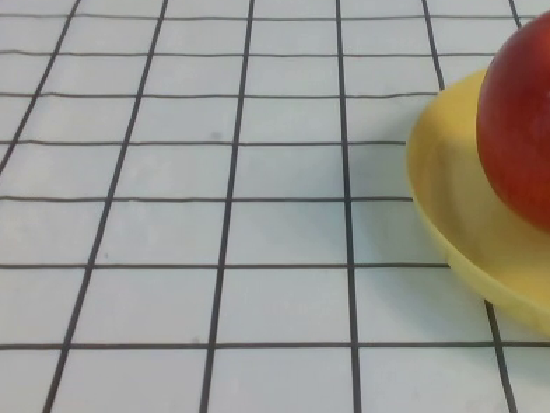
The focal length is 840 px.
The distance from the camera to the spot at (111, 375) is 10.8 in.
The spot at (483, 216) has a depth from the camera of 12.7 in.
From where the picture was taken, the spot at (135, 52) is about 17.5 in away.
